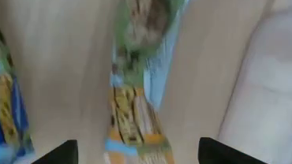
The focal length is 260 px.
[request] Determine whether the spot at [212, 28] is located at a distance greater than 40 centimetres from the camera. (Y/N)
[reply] N
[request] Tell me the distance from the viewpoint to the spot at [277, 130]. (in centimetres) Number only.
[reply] 18.2
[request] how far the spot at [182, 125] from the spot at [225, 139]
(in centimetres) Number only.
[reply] 3.2
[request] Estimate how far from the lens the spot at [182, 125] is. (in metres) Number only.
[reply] 0.163
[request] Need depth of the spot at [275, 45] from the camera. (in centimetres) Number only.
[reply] 17.2
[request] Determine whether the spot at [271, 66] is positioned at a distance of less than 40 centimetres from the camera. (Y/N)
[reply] Y
